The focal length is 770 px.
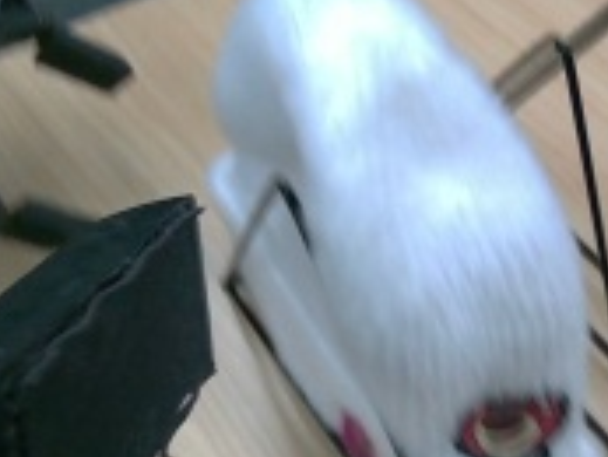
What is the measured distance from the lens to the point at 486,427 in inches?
9.39

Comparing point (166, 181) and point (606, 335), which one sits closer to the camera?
point (606, 335)

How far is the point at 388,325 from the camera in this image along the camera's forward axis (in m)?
0.19

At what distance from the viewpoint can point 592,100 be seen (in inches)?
17.13

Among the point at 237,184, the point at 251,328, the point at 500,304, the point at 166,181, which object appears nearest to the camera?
the point at 500,304

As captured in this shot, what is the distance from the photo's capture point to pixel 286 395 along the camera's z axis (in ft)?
1.16

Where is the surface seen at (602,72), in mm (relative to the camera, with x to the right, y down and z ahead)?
(185, -97, 447)

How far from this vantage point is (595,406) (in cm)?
33.1

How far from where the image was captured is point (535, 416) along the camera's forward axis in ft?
0.76

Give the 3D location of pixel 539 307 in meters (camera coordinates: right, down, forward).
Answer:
(0.062, 0.021, 0.196)

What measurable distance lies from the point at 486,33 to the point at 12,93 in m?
0.28

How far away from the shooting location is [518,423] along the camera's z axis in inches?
9.27

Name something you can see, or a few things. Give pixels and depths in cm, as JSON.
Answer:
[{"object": "hat", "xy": [419, 216], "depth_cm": 18.8}]

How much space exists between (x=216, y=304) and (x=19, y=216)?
0.10 metres

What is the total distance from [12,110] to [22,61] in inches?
1.62

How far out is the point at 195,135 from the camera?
0.45m

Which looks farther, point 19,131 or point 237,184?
point 19,131
